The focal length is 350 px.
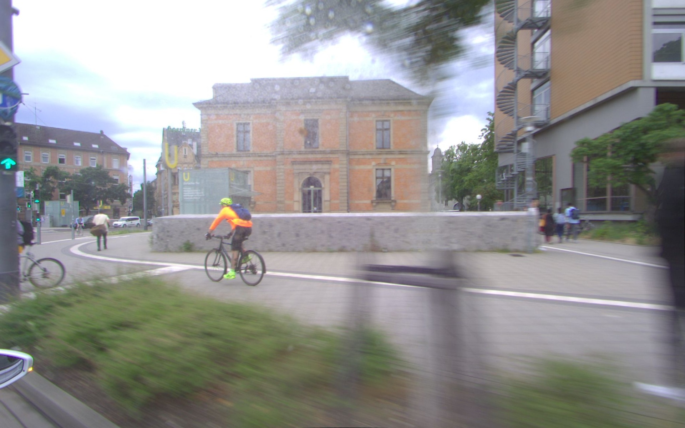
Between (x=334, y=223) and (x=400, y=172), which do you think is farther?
(x=400, y=172)

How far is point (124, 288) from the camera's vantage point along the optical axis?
491cm

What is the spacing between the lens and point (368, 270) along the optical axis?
861 cm

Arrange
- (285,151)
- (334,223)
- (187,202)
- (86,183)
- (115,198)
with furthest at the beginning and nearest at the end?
(115,198)
(86,183)
(285,151)
(187,202)
(334,223)

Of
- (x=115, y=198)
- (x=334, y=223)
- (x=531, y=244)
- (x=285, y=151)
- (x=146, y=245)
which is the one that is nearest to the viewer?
(x=531, y=244)

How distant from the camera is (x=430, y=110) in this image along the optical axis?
2002 mm

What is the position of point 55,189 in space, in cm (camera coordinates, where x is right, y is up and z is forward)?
(-5440, 571, 6623)

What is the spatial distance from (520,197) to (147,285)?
27.3 m

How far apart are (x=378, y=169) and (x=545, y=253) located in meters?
20.2

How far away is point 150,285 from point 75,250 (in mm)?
13124

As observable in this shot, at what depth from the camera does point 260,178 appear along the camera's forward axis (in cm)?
3091

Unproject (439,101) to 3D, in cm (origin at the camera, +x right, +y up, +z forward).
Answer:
(54, 64, 195)

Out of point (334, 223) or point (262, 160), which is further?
point (262, 160)

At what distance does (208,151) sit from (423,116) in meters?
32.1

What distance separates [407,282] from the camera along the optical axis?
7083mm

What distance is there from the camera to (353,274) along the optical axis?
26.5ft

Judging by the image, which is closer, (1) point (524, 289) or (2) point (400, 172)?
(1) point (524, 289)

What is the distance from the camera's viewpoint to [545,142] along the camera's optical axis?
26.8 metres

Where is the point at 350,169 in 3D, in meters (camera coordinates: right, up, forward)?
(0.65, 4.25, 30.55)

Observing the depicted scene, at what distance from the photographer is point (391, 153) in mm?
30209

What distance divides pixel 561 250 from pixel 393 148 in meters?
19.3

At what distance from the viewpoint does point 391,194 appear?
30.5m

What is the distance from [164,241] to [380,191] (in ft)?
80.3
